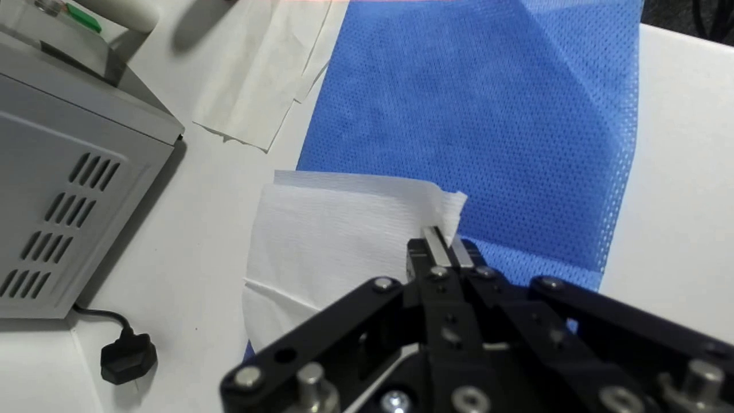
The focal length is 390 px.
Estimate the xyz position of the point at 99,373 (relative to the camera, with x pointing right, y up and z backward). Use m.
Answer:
(-0.306, -0.196, -0.458)

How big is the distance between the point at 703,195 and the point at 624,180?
0.037 m

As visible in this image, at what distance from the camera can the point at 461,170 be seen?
0.967 feet

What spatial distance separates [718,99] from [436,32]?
192 mm

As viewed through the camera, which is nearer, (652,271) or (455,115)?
(652,271)

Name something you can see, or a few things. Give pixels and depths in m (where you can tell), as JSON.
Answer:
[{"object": "blue cloth", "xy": [459, 104], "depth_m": 0.308}, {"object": "black plug", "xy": [129, 356], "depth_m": 0.391}, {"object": "white napkin", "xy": [332, 229]}]

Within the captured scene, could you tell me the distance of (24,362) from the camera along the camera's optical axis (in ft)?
1.438

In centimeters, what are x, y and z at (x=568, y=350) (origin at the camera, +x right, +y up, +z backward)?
(4.5, -3.1, -8.4)

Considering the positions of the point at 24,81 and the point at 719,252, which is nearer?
the point at 719,252

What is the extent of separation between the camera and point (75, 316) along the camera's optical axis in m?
0.509

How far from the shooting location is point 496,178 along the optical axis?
27.9 cm

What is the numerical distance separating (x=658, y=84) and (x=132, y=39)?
0.697 m

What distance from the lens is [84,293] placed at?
51.5cm

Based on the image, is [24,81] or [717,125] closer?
[717,125]

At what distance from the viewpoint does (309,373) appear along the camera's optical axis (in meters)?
0.084

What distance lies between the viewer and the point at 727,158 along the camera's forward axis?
0.705ft

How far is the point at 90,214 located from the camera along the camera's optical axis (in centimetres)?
44.3

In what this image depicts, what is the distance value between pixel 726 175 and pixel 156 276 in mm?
506
